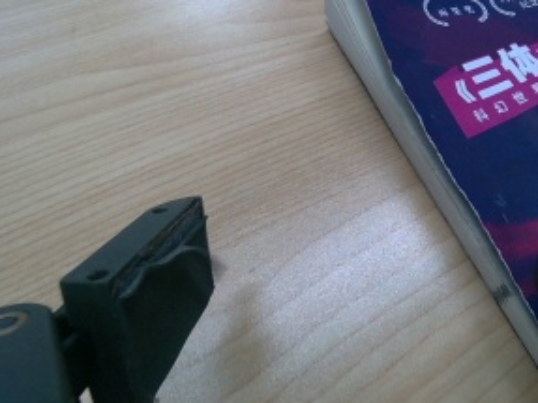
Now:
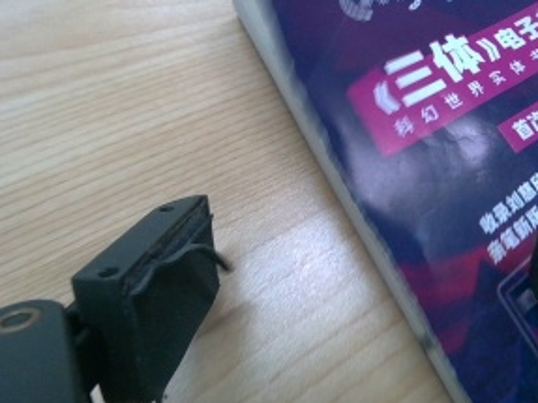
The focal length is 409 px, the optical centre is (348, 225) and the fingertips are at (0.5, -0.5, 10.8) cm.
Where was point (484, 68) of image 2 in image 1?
out of view
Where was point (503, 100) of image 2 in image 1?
out of view
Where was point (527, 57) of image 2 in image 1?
out of view
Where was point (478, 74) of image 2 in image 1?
out of view
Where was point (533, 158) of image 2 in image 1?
out of view
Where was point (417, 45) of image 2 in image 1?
[487, 51]
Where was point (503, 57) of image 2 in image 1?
out of view
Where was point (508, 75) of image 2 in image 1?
out of view
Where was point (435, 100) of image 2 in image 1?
[505, 96]
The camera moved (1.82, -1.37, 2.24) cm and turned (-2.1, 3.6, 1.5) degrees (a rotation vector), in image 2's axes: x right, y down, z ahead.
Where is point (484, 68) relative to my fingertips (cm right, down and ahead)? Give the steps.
Match in image 1: out of view, so can't triangulate
Estimated depth ≈ 12.8 cm
Right of the camera = (x - centre x) * depth / focal length = (484 - 348) * 12.8 / 409 = 4.3 cm
Down from the camera = (y - centre y) * depth / focal length = (68 - 225) * 12.8 / 409 = -4.9 cm
From the fingertips = (right, down, depth) - fingertips = (4.3, -4.9, 12.8) - (0.5, -0.5, 10.8) = (3.8, -4.4, 2.0) cm
Would closing now pinch that exact spot? no
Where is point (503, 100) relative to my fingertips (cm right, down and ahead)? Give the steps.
Match in image 1: out of view, so can't triangulate
Estimated depth ≈ 12.4 cm
Right of the camera = (x - centre x) * depth / focal length = (503 - 348) * 12.4 / 409 = 4.7 cm
Down from the camera = (y - centre y) * depth / focal length = (100 - 225) * 12.4 / 409 = -3.8 cm
From the fingertips = (right, down, depth) - fingertips = (4.7, -3.8, 12.4) - (0.5, -0.5, 10.8) = (4.2, -3.3, 1.6) cm
Would closing now pinch that exact spot? no
